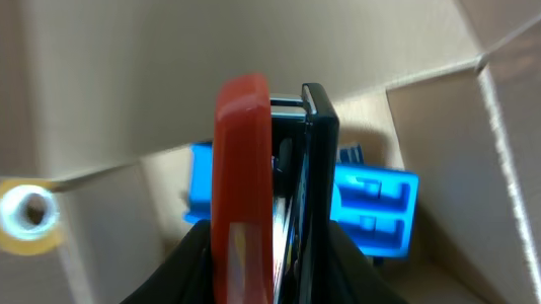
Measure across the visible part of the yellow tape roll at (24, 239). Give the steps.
True size ≈ 5.3 cm
Edge pixels: (22, 179), (22, 254)
Size in pixels = 254 − 179 = 75 px
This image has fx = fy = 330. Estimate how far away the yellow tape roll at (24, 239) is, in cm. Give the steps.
Depth = focal length × true size / size in pixels = 330 × 5.3 / 75 = 23.3 cm
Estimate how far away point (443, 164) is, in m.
0.18
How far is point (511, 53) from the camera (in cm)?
24.0
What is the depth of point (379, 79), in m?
0.14
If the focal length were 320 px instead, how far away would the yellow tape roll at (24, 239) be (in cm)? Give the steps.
Depth = focal length × true size / size in pixels = 320 × 5.3 / 75 = 22.6 cm
